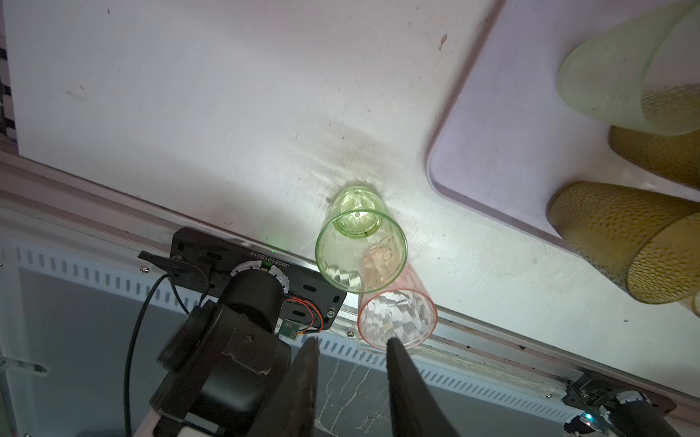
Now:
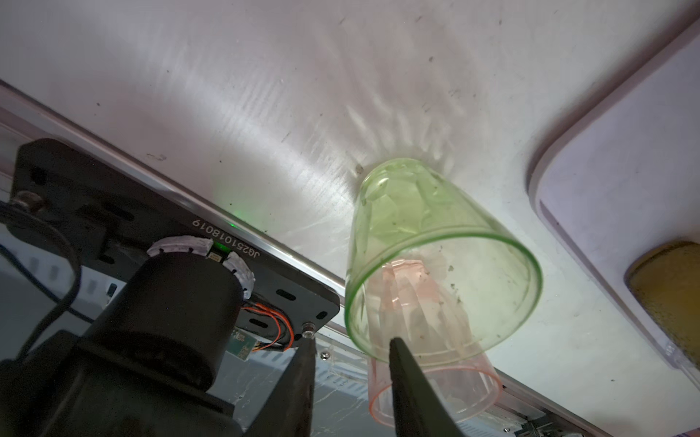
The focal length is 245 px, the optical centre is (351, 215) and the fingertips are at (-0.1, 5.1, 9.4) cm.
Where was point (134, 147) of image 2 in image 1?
[218, 221]
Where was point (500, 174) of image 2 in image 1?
[410, 179]
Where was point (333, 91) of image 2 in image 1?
[302, 166]
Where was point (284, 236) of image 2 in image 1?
[300, 250]
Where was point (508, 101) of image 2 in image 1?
[393, 141]
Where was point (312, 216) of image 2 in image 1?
[312, 234]
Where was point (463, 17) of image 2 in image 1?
[350, 115]
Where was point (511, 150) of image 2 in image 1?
[409, 164]
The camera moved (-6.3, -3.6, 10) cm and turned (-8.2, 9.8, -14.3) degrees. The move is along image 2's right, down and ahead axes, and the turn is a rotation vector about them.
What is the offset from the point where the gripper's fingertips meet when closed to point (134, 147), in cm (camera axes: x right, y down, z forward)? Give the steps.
In image 1: (218, 221)
Lens distortion: small, but non-square pixels can throw off triangulation
Depth ≈ 13.0 cm
Right of the camera ≈ -11.5 cm
Down from the camera ≈ -3.4 cm
Offset = (right, down, depth) - fingertips = (-11.5, -3.4, 13.0) - (-0.1, 5.1, 9.4) = (-11.4, -8.5, 3.6) cm
Between the fingers? no
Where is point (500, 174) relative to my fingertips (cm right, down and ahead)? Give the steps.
In image 1: (410, 179)
Lens distortion: small
With the camera's turn undone = (410, 179) rotated by (8.2, -9.8, 14.3) degrees = (380, 155)
Parallax in x = 380 - 500 = -120 px
Pixels from centre = 380 - 351 = 29 px
Depth = (focal length * move right - pixels from centre * move ahead) / parallax = (245 * (-6.3) - 29 * 10) / (-120) = (-1543.5 - 290) / (-120) = -1833.5 / (-120) = 15.3 cm
Right of the camera ≈ 9.3 cm
Down from the camera ≈ -2.4 cm
Offset = (right, down, depth) - fingertips = (9.3, -2.4, 15.3) - (-0.1, 5.1, 9.4) = (9.4, -7.5, 5.9) cm
Between the fingers? no
